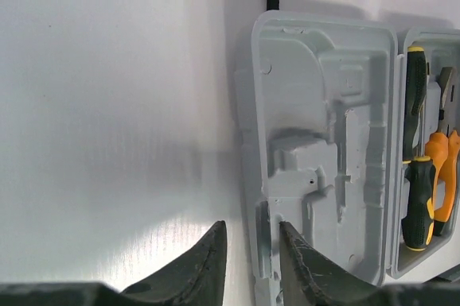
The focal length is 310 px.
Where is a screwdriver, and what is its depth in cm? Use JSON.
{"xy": [418, 222], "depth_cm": 26.7}
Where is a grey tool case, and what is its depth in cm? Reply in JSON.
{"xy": [321, 79], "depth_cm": 18.9}
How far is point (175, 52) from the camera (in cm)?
14.1
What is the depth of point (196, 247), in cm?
11.0
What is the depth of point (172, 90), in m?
0.14
